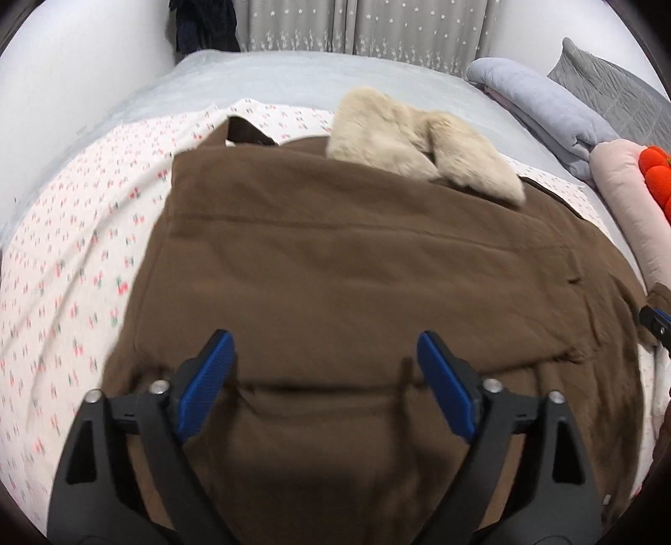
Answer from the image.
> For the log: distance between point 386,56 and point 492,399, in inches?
approx. 93.8 in
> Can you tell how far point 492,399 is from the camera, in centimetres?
approx. 6.2 cm
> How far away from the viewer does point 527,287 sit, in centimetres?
approx. 17.4 cm
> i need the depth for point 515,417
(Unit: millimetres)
approx. 52 mm
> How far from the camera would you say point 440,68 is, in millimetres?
approx. 1592 mm
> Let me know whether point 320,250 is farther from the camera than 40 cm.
no
